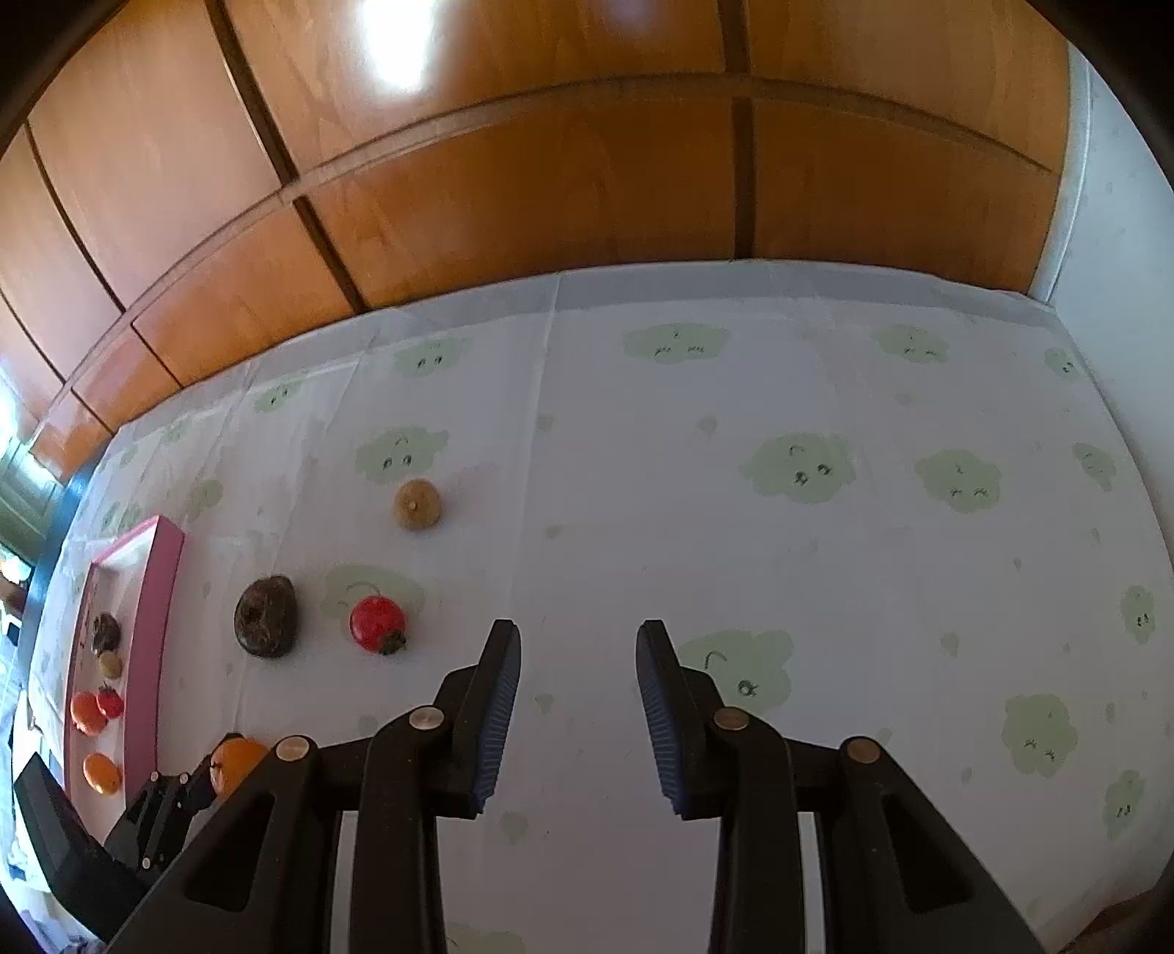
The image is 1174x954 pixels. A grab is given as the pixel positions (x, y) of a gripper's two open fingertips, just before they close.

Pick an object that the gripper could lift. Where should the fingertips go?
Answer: [[364, 672], [409, 586]]

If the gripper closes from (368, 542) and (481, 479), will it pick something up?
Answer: Yes

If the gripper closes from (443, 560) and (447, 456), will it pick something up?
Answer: No

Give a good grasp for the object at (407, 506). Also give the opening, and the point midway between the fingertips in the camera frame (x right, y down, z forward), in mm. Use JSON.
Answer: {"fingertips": [[391, 539], [456, 481]], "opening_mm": 48, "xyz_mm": [-83, -1, 233]}

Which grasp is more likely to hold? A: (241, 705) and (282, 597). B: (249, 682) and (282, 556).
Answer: B

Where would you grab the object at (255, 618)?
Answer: [[255, 675], [298, 565]]

